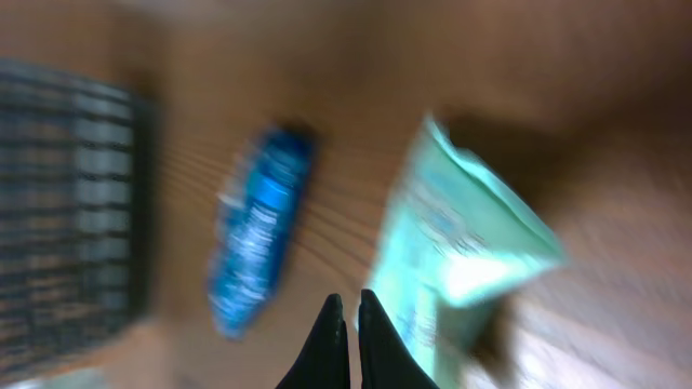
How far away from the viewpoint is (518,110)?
148mm

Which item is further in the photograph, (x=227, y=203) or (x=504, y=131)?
(x=227, y=203)

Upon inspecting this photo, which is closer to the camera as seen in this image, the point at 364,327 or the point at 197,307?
the point at 364,327

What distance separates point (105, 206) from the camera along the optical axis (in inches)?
16.14

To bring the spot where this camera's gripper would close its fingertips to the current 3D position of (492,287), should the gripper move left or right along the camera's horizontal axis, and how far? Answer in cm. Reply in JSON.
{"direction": "right", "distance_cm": 6.6}

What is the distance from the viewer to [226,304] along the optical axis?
0.271 metres

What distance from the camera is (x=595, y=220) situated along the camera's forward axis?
0.131 m

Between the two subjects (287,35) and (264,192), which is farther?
(287,35)

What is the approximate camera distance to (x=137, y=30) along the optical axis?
0.486 meters

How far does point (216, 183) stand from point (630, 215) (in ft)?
1.023

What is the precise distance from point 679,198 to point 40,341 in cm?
56.6

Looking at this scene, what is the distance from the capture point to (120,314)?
457 mm

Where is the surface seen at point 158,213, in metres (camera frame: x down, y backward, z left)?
(0.027, -0.456, 0.241)

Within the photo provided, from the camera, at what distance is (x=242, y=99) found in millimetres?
300

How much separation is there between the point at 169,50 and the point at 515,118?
406 millimetres

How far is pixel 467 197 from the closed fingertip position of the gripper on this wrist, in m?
0.091

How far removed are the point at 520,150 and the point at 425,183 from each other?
0.147 feet

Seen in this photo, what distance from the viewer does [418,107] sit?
18.2 centimetres

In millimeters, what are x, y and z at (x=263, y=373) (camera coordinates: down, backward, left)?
(153, -296, 67)

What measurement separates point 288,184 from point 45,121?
0.305 meters

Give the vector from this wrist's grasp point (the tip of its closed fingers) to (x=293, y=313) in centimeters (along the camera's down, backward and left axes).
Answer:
(5.6, -16.8, 3.7)

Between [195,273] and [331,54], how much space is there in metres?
0.285

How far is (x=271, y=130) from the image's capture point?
27.2 centimetres

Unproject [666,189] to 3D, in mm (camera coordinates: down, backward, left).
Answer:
(-1, -117, -109)

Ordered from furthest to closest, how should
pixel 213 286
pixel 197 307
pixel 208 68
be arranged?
pixel 197 307
pixel 208 68
pixel 213 286

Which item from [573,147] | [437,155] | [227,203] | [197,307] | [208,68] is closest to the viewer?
[573,147]

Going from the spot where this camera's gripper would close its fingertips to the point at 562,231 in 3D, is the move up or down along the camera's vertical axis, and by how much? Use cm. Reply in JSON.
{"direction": "up", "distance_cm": 1.9}
